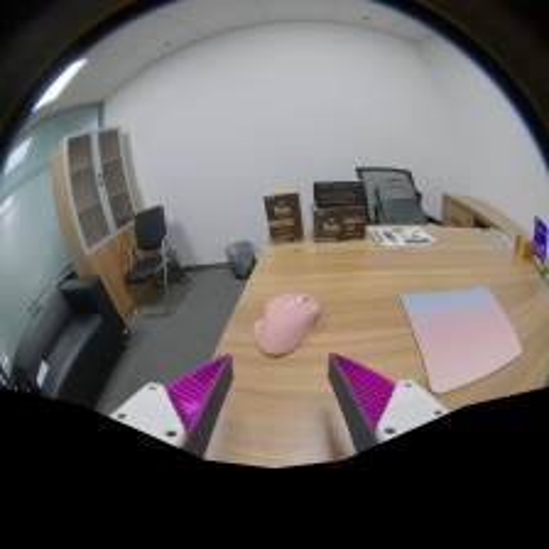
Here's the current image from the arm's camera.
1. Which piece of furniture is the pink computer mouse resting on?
The pink computer mouse is resting on the wooden desk.
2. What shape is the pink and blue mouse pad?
The mouse pad is roughly rectangular.
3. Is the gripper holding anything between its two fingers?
No, there is nothing held between the gripper's fingers.
4. Measure the black office chair at 388,192 to the point at 104,349, straight line. Use a full sentence.
Measured point to point, the black office chair at 388,192 and the point at 104,349 are 2110 millimeters apart.
5. What's the 3D distance the wooden table at 344,275 to the pink computer mouse at 287,322? Use a full sentence.
The 3D distance between the wooden table at 344,275 and the pink computer mouse at 287,322 comes to 202 millimeters.
6. How far is the point at 104,349 from me, looking through this camera? Use a full sentence.
Judging by eye, the point at 104,349 is 1018 millimeters from the camera.
